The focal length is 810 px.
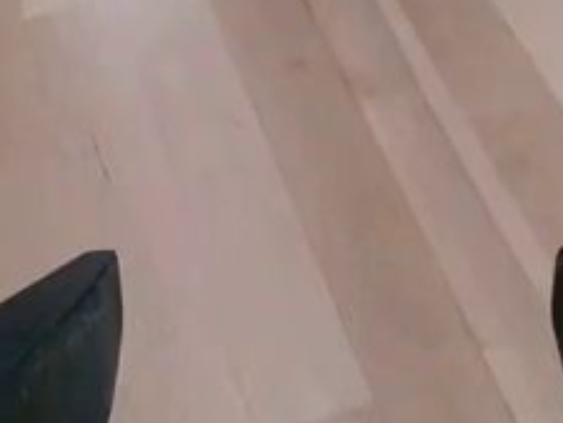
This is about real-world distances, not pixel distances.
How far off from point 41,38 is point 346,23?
0.15 metres

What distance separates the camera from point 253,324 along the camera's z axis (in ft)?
1.06

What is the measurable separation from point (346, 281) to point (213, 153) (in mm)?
84

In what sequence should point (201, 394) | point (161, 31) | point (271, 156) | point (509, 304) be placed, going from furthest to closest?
point (161, 31)
point (271, 156)
point (509, 304)
point (201, 394)

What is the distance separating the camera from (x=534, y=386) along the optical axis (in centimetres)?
31.5

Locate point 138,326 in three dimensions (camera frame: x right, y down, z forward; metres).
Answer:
(-0.056, 0.044, 0.321)

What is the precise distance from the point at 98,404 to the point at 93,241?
249mm

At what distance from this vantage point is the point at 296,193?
1.165 ft

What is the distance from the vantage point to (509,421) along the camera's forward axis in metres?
0.31

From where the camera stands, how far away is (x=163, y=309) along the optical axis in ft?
1.07

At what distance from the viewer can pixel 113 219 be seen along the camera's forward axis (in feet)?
1.13

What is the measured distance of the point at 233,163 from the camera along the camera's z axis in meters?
0.36

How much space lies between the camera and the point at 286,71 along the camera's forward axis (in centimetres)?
39.0

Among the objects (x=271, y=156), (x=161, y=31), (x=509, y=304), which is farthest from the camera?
(x=161, y=31)

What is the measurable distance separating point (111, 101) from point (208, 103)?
0.05 m

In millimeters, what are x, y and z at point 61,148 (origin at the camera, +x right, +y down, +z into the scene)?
(-99, -28, 362)

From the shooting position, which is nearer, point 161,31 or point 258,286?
point 258,286

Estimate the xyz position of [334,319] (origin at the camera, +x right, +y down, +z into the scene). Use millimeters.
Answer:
(20, 42, 326)

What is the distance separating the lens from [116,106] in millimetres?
376

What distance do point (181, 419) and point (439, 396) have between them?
96 millimetres

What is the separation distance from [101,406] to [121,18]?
1.094 ft

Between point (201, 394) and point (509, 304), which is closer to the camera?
point (201, 394)

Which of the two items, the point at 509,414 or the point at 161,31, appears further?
the point at 161,31
